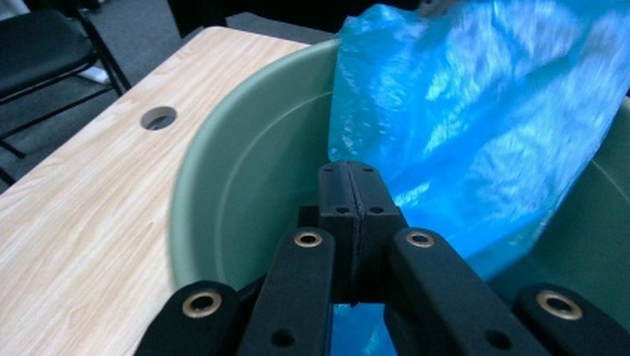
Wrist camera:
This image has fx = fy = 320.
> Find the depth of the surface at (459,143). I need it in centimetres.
around 14.8 centimetres
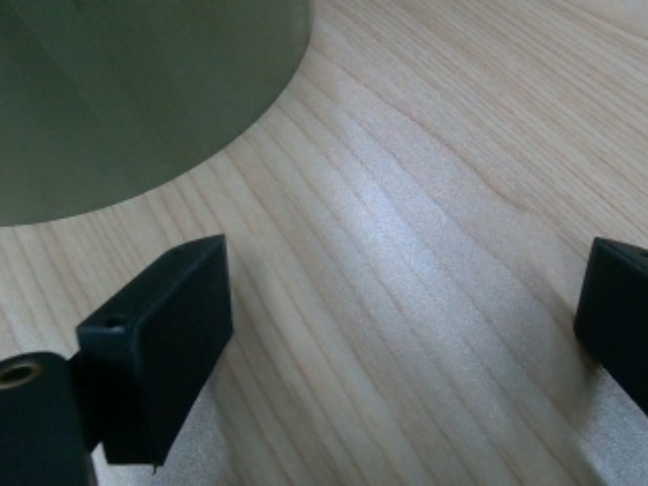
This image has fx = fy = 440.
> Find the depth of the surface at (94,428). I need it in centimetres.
around 6.4 centimetres
